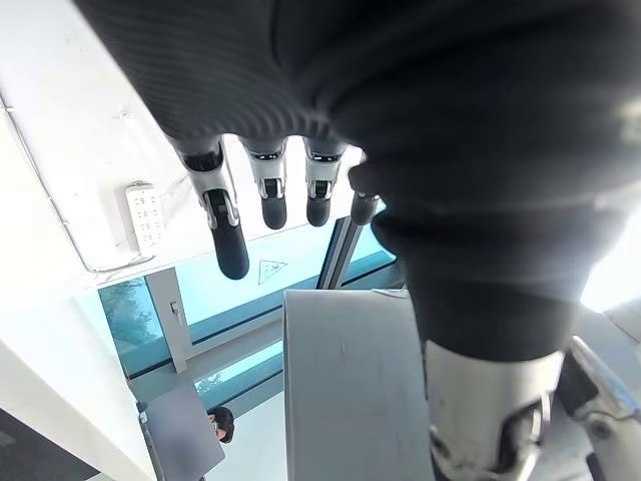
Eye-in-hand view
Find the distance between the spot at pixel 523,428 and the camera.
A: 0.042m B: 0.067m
B

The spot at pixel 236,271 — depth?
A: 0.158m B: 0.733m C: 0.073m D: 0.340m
A

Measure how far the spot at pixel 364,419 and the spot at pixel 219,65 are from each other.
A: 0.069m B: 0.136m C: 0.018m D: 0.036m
B

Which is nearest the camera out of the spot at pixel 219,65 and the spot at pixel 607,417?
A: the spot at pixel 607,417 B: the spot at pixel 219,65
B

